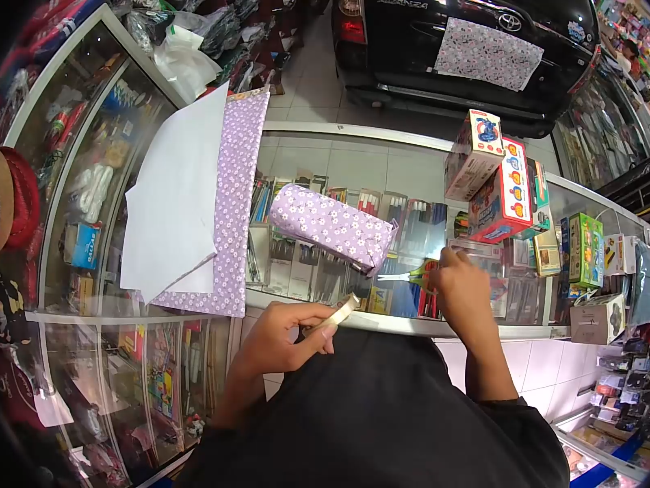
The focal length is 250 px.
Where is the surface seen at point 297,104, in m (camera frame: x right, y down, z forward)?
(-0.230, -1.085, 1.726)

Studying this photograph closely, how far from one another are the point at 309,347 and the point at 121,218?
0.916m

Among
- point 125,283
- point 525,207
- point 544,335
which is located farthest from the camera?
point 125,283

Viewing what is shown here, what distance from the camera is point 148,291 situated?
0.445m

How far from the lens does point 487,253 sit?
0.558 m

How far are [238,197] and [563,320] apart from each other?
948 millimetres

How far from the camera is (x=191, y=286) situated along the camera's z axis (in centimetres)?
43.4

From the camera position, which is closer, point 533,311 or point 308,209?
point 308,209

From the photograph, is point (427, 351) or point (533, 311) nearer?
point (427, 351)

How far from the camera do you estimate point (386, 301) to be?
1.905 feet

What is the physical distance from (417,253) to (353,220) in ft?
0.993

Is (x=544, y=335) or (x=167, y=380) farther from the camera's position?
(x=167, y=380)

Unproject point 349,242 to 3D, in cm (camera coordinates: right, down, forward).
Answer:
(3.4, -0.2, 35.0)

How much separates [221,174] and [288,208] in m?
0.223

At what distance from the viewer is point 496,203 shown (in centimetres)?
28.9

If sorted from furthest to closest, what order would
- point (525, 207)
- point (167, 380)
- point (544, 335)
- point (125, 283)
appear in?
1. point (167, 380)
2. point (125, 283)
3. point (544, 335)
4. point (525, 207)

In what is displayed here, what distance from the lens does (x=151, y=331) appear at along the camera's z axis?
89.8 centimetres

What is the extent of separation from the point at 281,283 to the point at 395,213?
1.129 feet

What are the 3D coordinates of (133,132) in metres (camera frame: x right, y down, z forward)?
(-0.632, -0.353, 0.568)

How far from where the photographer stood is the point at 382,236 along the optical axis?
0.344 metres

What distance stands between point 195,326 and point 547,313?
4.368ft

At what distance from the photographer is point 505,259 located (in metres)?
0.551

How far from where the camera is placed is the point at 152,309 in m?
0.840
